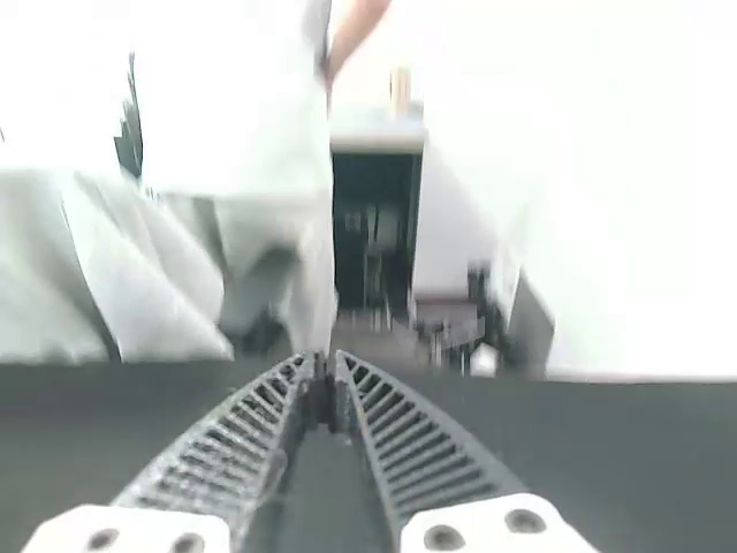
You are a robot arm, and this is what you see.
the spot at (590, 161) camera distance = 1.305m.
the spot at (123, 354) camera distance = 0.616m.
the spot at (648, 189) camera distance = 1.038m.
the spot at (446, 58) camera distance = 2.010m.
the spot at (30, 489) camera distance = 0.442m.
